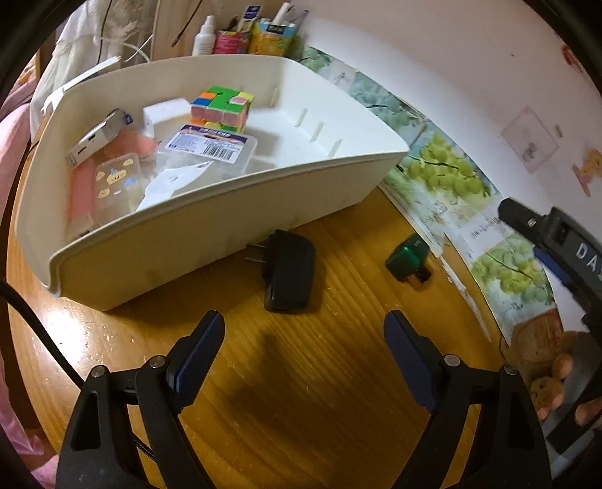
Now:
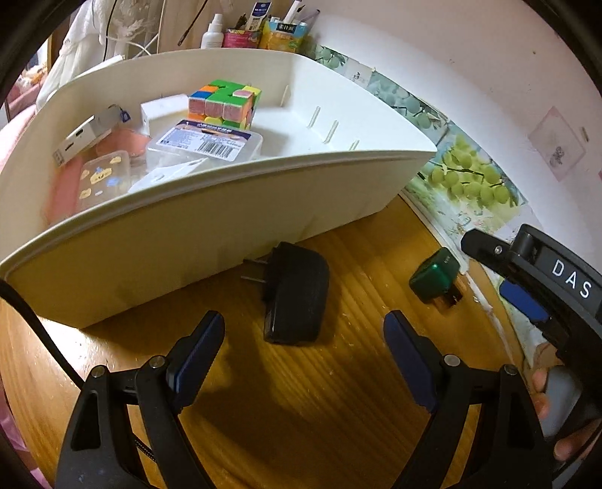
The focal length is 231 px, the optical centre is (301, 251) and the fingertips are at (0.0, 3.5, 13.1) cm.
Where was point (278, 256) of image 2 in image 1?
[274, 243]
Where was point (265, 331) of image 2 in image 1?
[266, 302]
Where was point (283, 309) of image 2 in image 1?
[279, 286]
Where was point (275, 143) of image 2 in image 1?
[268, 143]
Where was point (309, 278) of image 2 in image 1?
[299, 258]
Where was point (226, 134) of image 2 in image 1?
[226, 138]
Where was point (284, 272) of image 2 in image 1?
[279, 256]
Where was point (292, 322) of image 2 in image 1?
[286, 296]
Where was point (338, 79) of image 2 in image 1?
[324, 84]
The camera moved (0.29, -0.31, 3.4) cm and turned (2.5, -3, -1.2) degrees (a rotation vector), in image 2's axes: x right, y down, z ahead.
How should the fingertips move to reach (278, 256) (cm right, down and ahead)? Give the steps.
Match in image 1: (274, 243)
Lens distortion: small
With the camera's turn undone = (274, 243) rotated by (-2.5, 3, 1.2) degrees = (286, 253)
Disparity in x = 286 − 278 = 8 px, too small to triangulate
Depth ≈ 13.2 cm
Right of the camera = (x − centre x) × depth / focal length = (278 − 301) × 13.2 / 231 = -1.3 cm
Down from the camera = (y − centre y) × depth / focal length = (256 − 251) × 13.2 / 231 = 0.3 cm
From the fingertips = (right, down, depth) − fingertips = (-1.3, 0.3, 13.2) − (0.0, 3.5, 13.1) = (-1.3, -3.2, 0.1) cm
Between the fingers? no
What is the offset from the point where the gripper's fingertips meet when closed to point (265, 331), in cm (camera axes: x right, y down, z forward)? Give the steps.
Match in image 1: (266, 302)
Lens distortion: too large to triangulate
Depth ≈ 12.0 cm
Right of the camera ≈ -2.0 cm
Down from the camera ≈ 4.4 cm
From the fingertips = (right, down, depth) − fingertips = (-2.0, 4.4, 12.0) − (0.0, 3.5, 13.1) = (-2.0, 0.9, -1.1) cm
Between the fingers? yes
